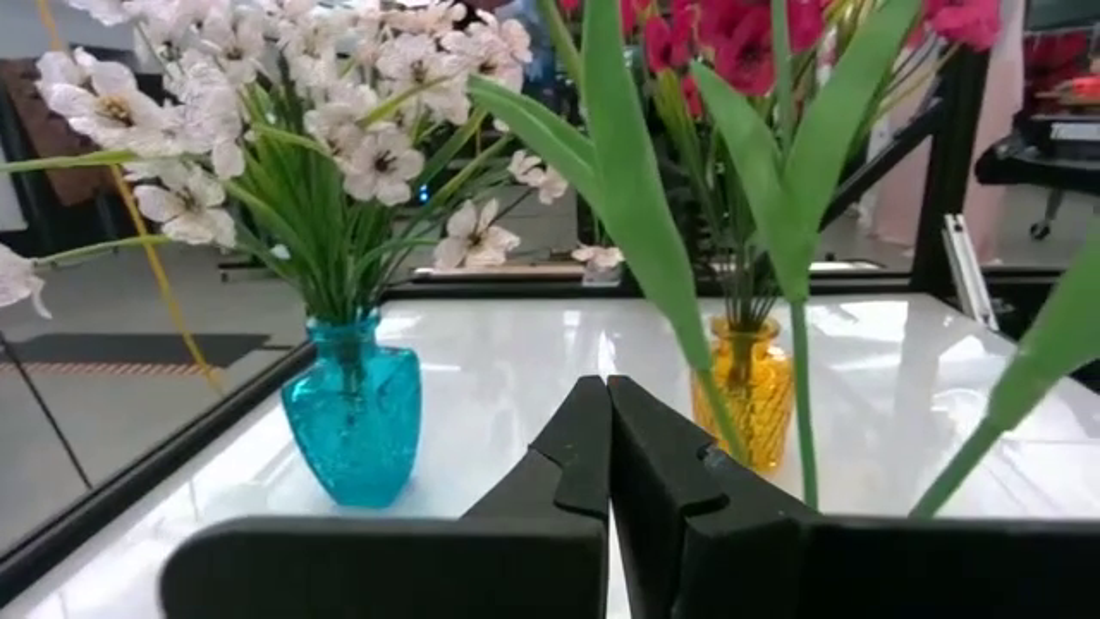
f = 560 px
If this photo were placed immediately to the left of another photo, would the blue vase be closer to the join than to this photo's outer edge? Answer in JSON. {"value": "no"}
Would choosing the blue vase be an error if the request was for whichever of the blue vase and the leaf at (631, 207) is further right in the image? Answer in JSON. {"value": "yes"}
Which side of the photo, top or bottom, should a crop start from so that the leaf disappears before the blue vase? Answer in JSON. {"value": "top"}
